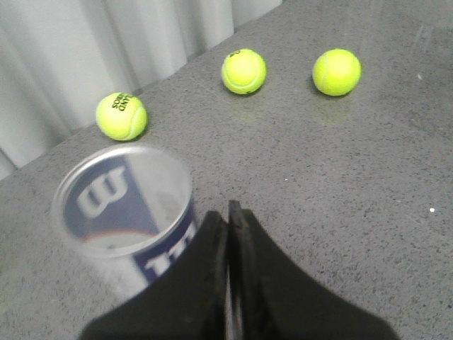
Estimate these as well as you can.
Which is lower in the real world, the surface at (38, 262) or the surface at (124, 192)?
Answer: the surface at (38, 262)
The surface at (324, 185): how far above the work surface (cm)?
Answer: 0.0 centimetres
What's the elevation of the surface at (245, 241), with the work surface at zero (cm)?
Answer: 27.8 centimetres
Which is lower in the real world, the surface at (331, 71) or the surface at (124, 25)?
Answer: the surface at (331, 71)
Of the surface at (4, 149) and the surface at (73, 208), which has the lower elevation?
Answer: the surface at (4, 149)
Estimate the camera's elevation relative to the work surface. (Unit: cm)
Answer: 36.6 centimetres
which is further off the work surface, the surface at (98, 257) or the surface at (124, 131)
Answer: the surface at (98, 257)
